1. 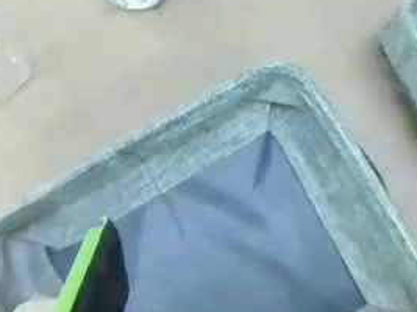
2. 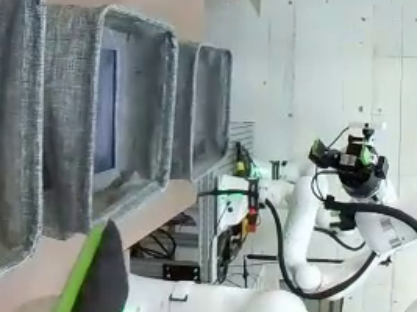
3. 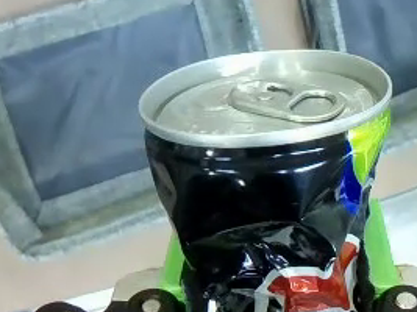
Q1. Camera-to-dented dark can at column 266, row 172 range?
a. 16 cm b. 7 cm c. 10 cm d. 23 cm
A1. c.

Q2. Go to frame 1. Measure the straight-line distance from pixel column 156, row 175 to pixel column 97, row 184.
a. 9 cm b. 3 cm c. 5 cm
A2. c.

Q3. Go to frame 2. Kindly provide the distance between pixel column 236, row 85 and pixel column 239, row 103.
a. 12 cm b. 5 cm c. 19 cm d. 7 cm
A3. a.

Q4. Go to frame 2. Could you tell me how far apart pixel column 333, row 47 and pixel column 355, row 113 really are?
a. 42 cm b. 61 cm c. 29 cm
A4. a.

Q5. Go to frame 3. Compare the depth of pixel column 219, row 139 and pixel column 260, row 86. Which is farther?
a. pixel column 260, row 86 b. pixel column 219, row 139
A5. a.

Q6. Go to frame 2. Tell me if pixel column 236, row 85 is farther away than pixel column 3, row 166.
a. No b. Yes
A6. b.

